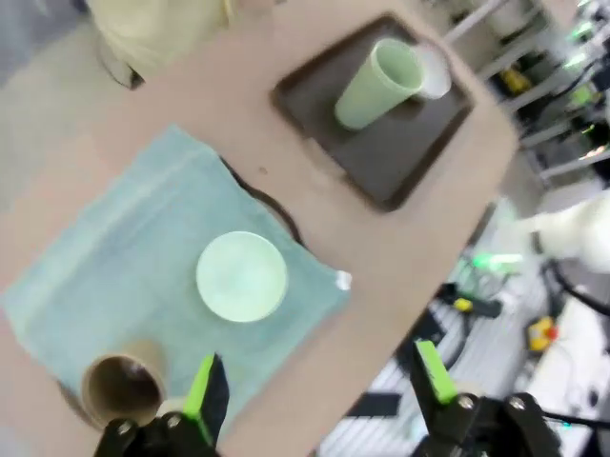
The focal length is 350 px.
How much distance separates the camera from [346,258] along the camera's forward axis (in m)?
0.541

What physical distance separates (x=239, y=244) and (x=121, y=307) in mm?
188

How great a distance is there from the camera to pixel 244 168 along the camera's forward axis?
1.669 feet

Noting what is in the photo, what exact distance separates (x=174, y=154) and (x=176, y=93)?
106mm

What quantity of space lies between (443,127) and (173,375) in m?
0.666

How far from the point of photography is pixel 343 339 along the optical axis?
52.0 cm

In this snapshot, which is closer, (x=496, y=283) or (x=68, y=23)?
(x=496, y=283)

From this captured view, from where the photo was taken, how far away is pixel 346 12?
626mm

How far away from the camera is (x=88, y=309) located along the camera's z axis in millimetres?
401

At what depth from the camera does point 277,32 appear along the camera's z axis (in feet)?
1.848

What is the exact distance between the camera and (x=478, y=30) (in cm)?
223.8

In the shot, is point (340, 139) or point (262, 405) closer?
point (262, 405)

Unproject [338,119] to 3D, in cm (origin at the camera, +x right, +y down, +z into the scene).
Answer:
(5.9, -19.6, 56.7)

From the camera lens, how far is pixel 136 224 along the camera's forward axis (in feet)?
1.422

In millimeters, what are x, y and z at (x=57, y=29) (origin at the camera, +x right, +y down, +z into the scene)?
(-1237, -1030, 1184)

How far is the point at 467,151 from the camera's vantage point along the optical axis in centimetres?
66.8

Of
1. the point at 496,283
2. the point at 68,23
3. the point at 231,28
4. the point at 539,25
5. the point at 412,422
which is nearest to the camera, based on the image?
the point at 231,28

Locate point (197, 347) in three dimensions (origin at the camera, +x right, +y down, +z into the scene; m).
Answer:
(-0.147, 0.158, 0.445)

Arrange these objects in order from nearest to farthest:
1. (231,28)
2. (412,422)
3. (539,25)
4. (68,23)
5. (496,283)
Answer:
(231,28)
(412,422)
(496,283)
(68,23)
(539,25)

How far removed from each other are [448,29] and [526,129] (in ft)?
3.060

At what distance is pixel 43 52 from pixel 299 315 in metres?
1.749

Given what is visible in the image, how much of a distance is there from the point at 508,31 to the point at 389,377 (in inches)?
130.99

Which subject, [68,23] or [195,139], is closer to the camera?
[195,139]
